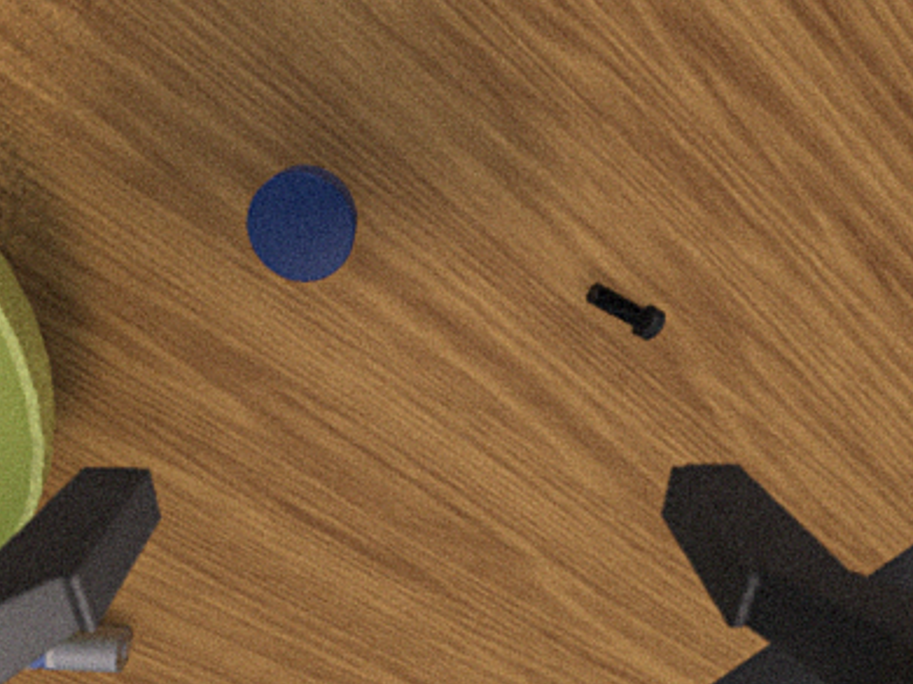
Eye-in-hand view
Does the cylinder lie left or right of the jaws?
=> left
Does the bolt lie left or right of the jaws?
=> right
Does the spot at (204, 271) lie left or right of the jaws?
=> left
